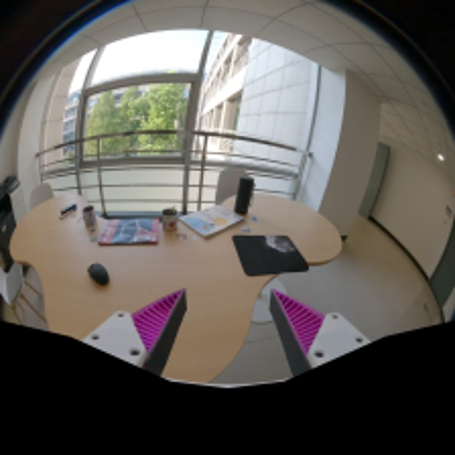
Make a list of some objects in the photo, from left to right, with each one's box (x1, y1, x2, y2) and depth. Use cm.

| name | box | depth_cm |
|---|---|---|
| mug | [83, 205, 98, 230] | 66.9 |
| black computer mouse | [87, 262, 110, 284] | 44.7 |
| pink and blue magazine | [98, 219, 158, 246] | 69.4 |
| mug | [162, 209, 179, 232] | 73.2 |
| white open magazine | [179, 205, 244, 238] | 88.9 |
| white chair | [215, 169, 248, 205] | 166.5 |
| black mouse pad | [234, 236, 309, 276] | 71.9 |
| black cylindrical speaker | [234, 177, 254, 215] | 92.9 |
| white chair | [252, 276, 286, 323] | 130.4 |

